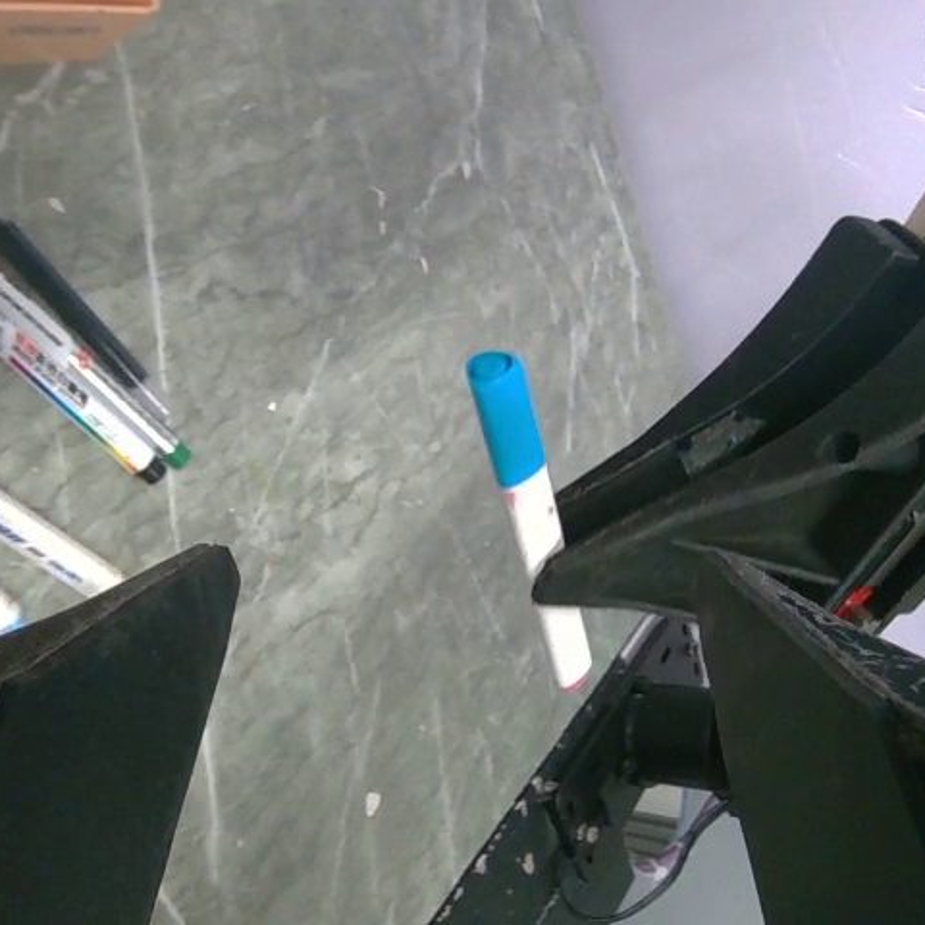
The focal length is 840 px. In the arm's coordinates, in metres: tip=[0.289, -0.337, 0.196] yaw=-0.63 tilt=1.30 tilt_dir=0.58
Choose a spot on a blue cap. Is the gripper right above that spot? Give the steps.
Blue cap: at (496, 370)
Spot straight below the gripper: (13, 603)
Gap right in the image ≈ 0.014 m
Gap up in the image ≈ 0.042 m
Image right, in the arm's axes = (cos(yaw), sin(yaw)) = (cos(-0.63), sin(-0.63)) = (0.808, -0.589)
Image up, in the arm's axes = (-sin(yaw), cos(yaw)) = (0.589, 0.808)
Move = gap right × image right + gap up × image up = 0.014 × (0.808, -0.589) + 0.042 × (0.589, 0.808) = (0.036, 0.026) m
New position = tip + move = (0.289, -0.337) + (0.036, 0.026) = (0.325, -0.311) m
Distance to move = √(0.036² + 0.026²) = 0.044 m
Lined up (within 0.02 m)? 0.044 ≥ 0.02, so no
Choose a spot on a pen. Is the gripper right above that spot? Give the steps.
Pen: at (14, 249)
Spot straight below the gripper: (13, 603)
Gap right in the image ≈ -0.020 m
Gap up in the image ≈ 0.111 m
Image right, in the arm's axes = (cos(yaw), sin(yaw)) = (cos(-0.63), sin(-0.63)) = (0.808, -0.589)
Image up, in the arm's axes = (-sin(yaw), cos(yaw)) = (0.589, 0.808)
Move = gap right × image right + gap up × image up = -0.020 × (0.808, -0.589) + 0.111 × (0.589, 0.808) = (0.049, 0.101) m
New position = tip + move = (0.289, -0.337) + (0.049, 0.101) = (0.338, -0.236) m
Distance to move = √(0.049² + 0.101²) = 0.112 m
Lined up (within 0.02 m)? 0.112 ≥ 0.02, so no
